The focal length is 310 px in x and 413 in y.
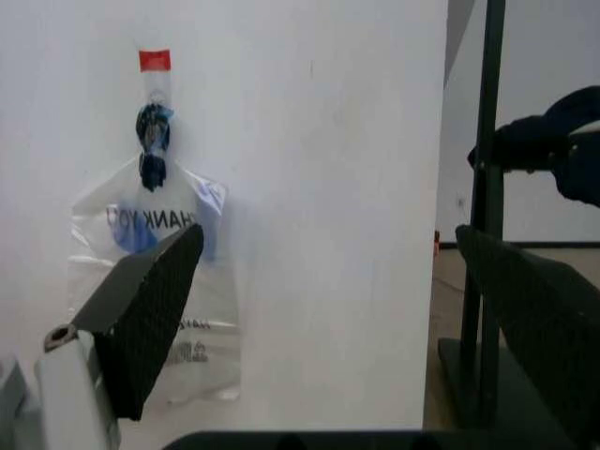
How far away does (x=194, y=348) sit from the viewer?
1.864 ft

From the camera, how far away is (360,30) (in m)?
0.54

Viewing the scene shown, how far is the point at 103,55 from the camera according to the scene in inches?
19.72

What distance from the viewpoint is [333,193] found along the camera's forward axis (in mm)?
564

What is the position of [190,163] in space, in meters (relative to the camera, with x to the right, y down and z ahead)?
(-0.185, -0.084, 0.534)

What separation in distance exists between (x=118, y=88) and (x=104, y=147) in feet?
0.26

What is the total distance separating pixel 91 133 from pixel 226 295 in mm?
309

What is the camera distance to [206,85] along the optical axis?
52.3 centimetres

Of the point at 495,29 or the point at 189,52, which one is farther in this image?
the point at 495,29

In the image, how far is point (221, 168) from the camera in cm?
54.0

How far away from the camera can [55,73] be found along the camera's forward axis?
497 mm

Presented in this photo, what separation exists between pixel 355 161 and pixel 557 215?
239.2 centimetres

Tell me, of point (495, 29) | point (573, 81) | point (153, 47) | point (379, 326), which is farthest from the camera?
point (573, 81)

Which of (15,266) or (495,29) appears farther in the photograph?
(495,29)

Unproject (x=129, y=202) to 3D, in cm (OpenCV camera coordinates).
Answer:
(-28.3, -3.1, 51.4)

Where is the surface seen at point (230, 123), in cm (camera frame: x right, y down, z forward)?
(-11.6, -13.7, 53.3)

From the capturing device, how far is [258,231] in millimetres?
558

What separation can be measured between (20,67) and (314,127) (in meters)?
0.49

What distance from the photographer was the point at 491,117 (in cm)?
96.2

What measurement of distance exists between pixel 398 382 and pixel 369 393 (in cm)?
6.3

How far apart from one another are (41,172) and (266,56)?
1.345ft

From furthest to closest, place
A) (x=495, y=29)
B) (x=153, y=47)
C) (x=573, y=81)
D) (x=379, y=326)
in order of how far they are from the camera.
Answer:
(x=573, y=81)
(x=495, y=29)
(x=379, y=326)
(x=153, y=47)
